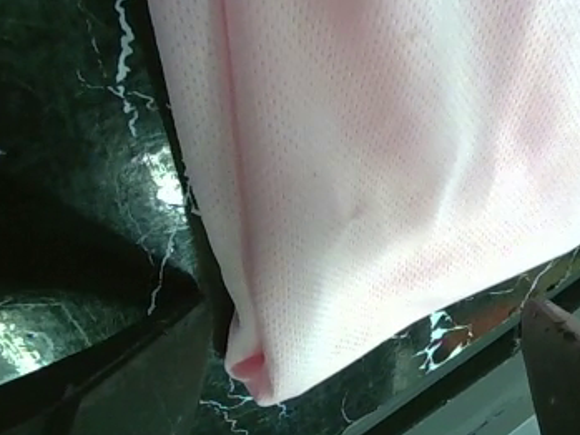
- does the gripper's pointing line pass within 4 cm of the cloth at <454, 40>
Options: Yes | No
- No
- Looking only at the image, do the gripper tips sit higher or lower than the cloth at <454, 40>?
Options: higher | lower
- lower
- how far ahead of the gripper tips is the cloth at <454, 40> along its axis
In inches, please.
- 0.6 in
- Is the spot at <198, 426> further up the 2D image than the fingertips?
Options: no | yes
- no
